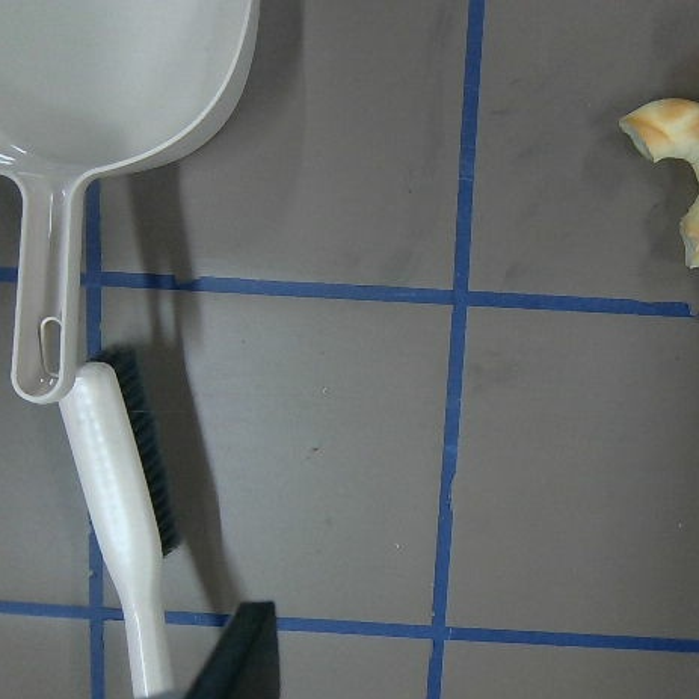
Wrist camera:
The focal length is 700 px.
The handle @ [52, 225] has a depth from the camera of 393 millimetres.
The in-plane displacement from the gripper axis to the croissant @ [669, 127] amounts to 126 millimetres to the right and 172 millimetres up.
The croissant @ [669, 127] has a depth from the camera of 421 millimetres.
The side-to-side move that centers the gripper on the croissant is 126 millimetres to the right.
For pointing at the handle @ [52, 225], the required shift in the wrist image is up.
